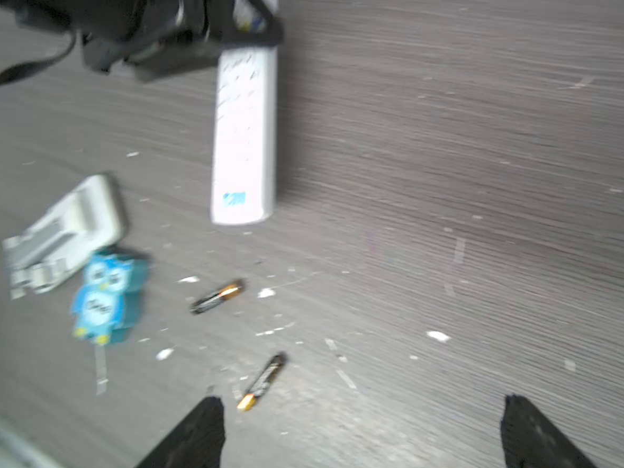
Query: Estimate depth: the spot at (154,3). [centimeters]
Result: 19.4
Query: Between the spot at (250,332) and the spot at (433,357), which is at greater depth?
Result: spot at (250,332)
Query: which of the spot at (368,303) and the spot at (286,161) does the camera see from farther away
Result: spot at (286,161)
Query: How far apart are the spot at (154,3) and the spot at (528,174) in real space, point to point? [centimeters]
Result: 24.3
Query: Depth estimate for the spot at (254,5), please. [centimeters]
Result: 23.9
